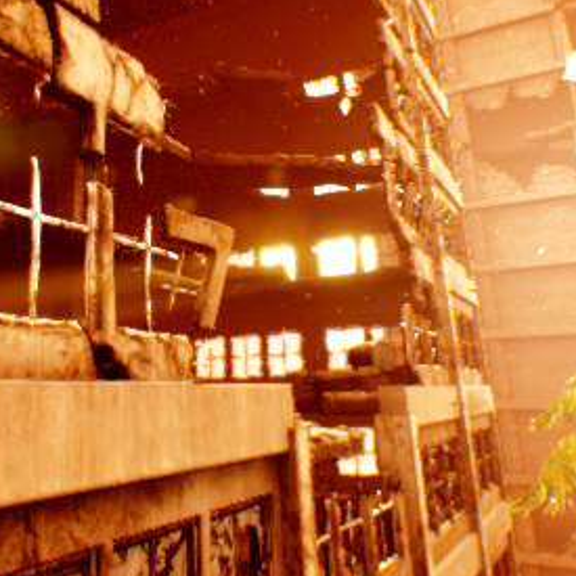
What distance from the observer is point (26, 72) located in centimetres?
442

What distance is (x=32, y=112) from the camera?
13.3 metres

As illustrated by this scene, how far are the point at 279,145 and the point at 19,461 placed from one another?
21698mm

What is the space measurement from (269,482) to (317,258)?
16.8 m

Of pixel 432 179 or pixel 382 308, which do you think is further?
pixel 382 308

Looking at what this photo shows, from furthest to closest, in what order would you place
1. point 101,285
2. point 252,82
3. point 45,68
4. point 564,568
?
point 564,568, point 252,82, point 101,285, point 45,68

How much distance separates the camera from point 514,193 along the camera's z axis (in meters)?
34.9

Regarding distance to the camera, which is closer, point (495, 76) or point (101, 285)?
point (101, 285)

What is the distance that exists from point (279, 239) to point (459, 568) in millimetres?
12610

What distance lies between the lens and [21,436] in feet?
12.7

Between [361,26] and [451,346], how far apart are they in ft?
37.6

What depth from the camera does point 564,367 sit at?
3356 cm

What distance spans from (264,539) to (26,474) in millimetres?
3830

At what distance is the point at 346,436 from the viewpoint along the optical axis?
980 cm

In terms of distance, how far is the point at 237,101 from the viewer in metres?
20.4

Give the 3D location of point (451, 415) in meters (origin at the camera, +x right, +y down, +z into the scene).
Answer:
(3.25, 2.56, 15.83)

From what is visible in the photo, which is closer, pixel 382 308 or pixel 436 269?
pixel 436 269

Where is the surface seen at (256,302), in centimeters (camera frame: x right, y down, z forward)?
(-111, 35, 2132)

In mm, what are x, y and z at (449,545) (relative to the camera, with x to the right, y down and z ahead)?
(2813, 4707, 14424)

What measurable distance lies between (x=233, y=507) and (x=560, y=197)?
102ft

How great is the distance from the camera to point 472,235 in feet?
116

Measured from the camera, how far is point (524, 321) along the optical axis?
34295 mm

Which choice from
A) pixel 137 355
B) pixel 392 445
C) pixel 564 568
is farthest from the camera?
pixel 564 568
